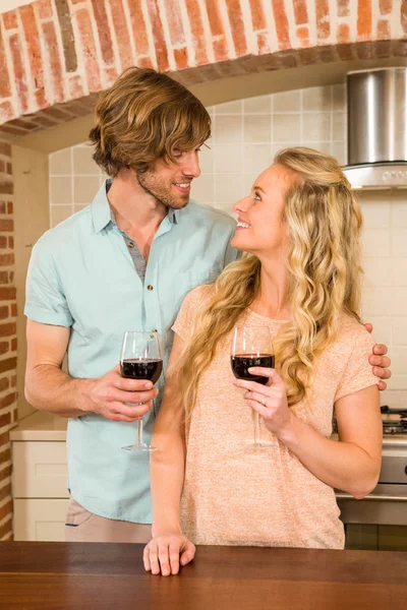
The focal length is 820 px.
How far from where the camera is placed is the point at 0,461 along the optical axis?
138 inches

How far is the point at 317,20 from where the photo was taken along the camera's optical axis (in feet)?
10.4

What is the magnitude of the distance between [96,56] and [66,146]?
886 millimetres

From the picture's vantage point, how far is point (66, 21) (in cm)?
329

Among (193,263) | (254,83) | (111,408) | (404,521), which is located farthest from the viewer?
(254,83)

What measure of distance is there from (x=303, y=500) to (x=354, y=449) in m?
0.18

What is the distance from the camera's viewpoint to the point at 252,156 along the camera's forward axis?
405 centimetres

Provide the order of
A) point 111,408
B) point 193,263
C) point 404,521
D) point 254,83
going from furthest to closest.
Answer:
point 254,83, point 404,521, point 193,263, point 111,408

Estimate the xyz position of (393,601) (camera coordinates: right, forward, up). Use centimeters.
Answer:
(33, 144, -52)

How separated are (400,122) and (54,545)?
250 cm

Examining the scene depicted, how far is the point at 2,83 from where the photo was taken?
11.0ft

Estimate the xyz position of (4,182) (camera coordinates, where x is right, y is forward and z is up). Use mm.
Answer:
(-877, 3635, 540)

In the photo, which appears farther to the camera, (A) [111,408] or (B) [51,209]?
(B) [51,209]

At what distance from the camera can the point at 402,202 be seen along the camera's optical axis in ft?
13.0

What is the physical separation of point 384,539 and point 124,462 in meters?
2.12

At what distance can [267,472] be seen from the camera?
191cm

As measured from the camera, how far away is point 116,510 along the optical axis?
232 cm

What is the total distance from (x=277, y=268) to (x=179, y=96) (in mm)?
609

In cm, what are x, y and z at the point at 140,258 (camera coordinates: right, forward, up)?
(-18, 236, 13)

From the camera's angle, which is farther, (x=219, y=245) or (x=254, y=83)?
(x=254, y=83)

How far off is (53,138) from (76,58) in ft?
2.20

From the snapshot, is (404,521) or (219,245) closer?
(219,245)

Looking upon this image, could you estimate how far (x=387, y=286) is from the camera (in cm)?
397
